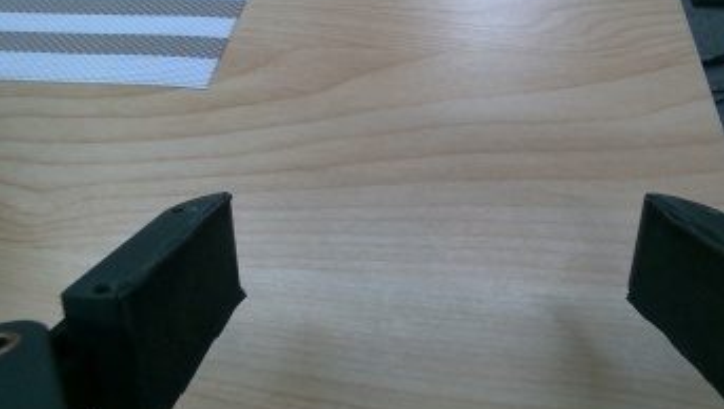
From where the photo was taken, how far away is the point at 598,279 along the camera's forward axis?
0.118 meters

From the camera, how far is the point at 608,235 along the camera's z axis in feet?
0.406

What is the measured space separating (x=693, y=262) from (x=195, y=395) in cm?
11.2

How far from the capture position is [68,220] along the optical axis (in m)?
0.145

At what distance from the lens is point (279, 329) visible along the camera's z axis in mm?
122

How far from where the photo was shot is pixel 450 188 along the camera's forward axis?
0.447ft

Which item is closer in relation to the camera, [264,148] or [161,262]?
[161,262]

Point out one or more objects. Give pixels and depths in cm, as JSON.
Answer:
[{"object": "placemat", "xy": [98, 5], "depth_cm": 19.6}, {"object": "pale wooden counter", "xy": [456, 144], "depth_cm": 14.4}]

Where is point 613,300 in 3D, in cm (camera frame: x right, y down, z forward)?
(6.6, 2.5, 11.5)

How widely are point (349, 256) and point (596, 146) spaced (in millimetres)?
84

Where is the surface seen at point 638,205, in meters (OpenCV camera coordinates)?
(0.080, 0.000, 0.127)

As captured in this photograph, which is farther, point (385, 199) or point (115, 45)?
point (115, 45)

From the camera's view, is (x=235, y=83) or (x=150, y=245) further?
(x=235, y=83)

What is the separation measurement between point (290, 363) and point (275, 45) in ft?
0.381

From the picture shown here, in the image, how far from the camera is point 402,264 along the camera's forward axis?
12.7 cm

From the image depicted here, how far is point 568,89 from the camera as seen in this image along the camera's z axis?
0.490 feet

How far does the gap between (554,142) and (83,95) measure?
16.5 centimetres

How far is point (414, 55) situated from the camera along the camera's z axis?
0.538 feet
